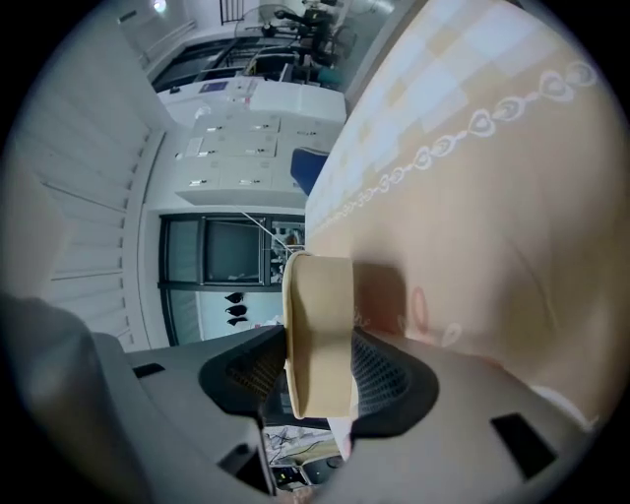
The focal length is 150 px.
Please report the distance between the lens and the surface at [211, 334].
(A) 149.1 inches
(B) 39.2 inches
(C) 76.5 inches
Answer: C
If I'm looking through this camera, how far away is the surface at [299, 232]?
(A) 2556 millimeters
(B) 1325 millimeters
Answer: A
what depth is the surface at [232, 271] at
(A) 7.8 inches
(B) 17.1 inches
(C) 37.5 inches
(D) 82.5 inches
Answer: D
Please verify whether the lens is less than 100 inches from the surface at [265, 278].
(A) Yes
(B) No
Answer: A
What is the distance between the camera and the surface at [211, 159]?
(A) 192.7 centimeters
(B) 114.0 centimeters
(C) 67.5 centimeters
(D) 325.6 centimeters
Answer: B
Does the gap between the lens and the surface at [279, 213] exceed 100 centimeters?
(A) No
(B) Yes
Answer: B
